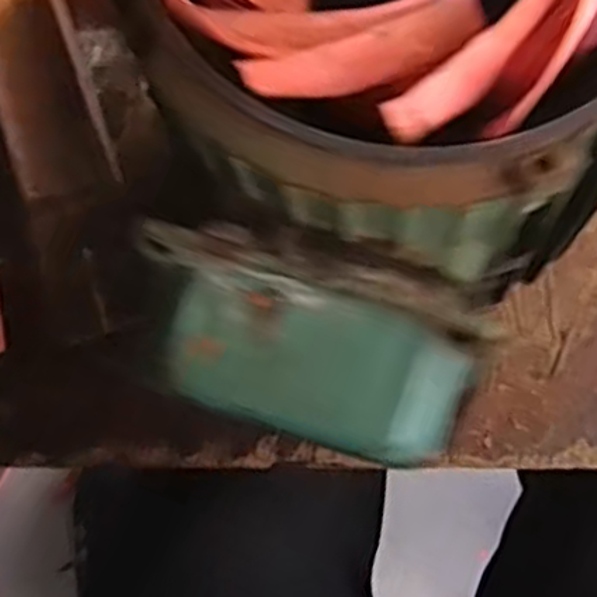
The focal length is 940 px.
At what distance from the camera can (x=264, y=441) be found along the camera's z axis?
457 mm

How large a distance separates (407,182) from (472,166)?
0.056 ft

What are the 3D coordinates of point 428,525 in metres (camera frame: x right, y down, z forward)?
(0.142, 0.240, 1.029)

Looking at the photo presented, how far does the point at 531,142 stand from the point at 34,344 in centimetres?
30.8

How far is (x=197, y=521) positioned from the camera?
56.4 centimetres

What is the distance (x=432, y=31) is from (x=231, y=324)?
0.344 ft

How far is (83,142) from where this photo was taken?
47.2 cm

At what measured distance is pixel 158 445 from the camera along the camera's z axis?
1.520 feet

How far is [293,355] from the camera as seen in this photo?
27.5 centimetres

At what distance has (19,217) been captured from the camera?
0.473 m

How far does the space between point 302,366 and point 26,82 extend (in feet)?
0.905

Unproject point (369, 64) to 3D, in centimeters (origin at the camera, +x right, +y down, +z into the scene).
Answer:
(1.8, -5.9, 22.9)

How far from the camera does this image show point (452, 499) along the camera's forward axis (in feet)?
3.368

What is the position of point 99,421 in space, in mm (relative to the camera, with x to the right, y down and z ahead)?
(-93, 57, 469)

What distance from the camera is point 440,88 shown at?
0.222 metres

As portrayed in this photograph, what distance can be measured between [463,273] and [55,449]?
257 mm

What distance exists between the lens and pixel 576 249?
0.457 metres
